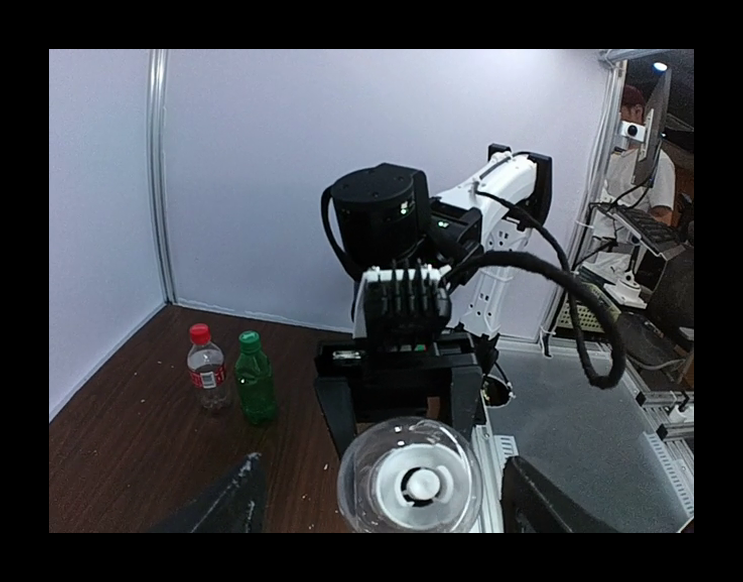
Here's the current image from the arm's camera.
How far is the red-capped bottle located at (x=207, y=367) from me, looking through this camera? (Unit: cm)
46.6 centimeters.
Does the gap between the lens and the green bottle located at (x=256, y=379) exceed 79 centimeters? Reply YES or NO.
NO
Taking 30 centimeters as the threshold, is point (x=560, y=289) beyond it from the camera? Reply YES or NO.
YES
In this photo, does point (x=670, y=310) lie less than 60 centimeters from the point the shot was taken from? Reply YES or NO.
NO
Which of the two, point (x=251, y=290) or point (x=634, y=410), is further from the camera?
Point (x=251, y=290), I'd say.
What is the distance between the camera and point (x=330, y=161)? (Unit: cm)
Roughly 66.0 centimeters.
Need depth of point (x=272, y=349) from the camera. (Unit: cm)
Depth: 69.0 centimeters.
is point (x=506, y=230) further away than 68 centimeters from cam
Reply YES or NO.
NO
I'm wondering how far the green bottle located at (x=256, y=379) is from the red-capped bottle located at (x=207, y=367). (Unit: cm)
8.2 centimeters or so.
